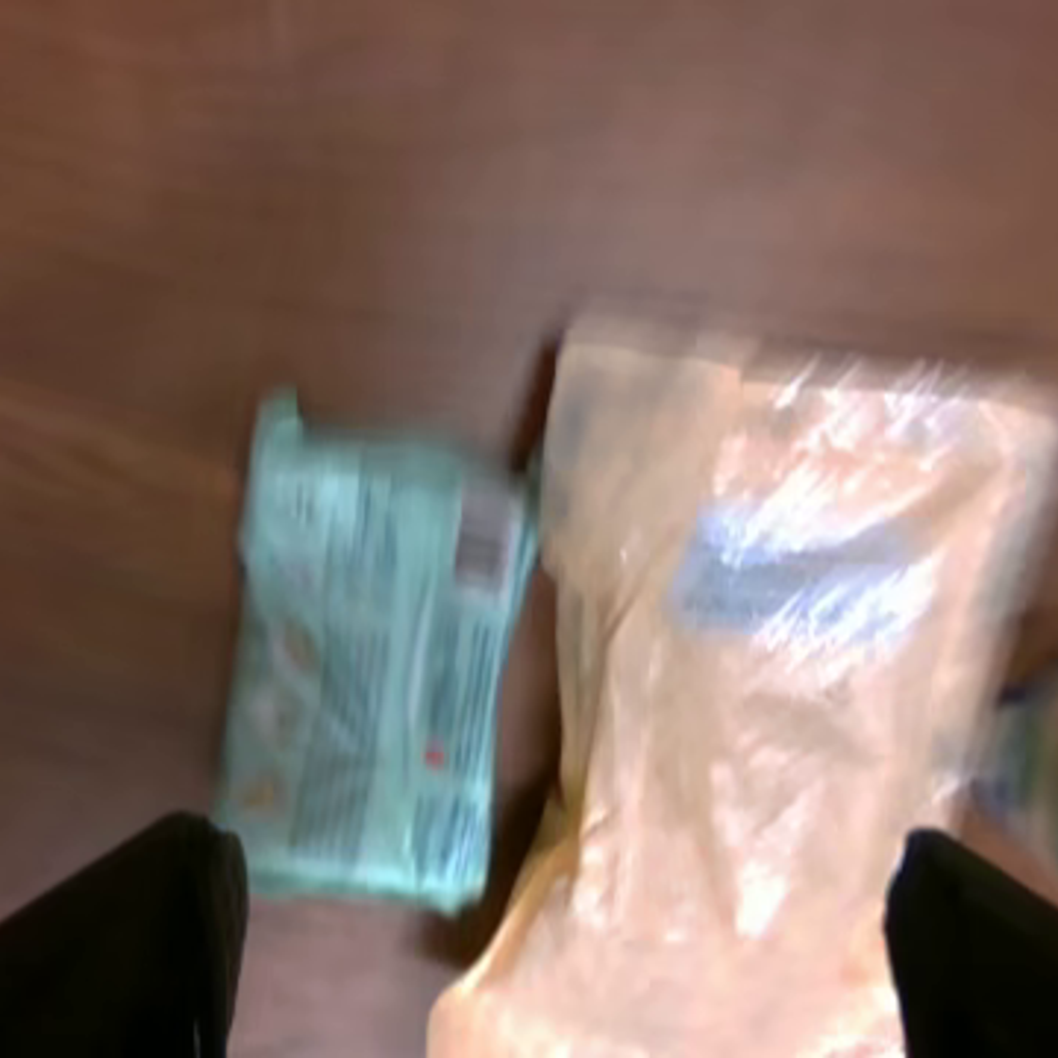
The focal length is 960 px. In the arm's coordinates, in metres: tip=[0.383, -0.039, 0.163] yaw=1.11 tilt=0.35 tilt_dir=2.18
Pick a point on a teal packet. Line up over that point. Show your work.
Teal packet: pixel (389, 539)
Going straight down, the gripper lands at: (454, 573)
Offset right in the picture ≈ -0.017 m
Offset up in the picture ≈ 0.009 m
Picture right, in the arm's axes = (cos(yaw), sin(yaw)) = (cos(1.11), sin(1.11)) = (0.445, 0.896)
Picture up, in the arm's axes = (-sin(yaw), cos(yaw)) = (-0.896, 0.445)
Move = offset right × picture right + offset up × picture up = -0.017 × (0.445, 0.896) + 0.009 × (-0.896, 0.445) = (-0.016, -0.011) m
Goal = tip + move = (0.383, -0.039) + (-0.016, -0.011) = (0.367, -0.050) m
Distance to move = √((-0.016)² + (-0.011)²) = 0.019 m
Lined up already (within 0.02 m)? 0.019 < 0.02, so yes
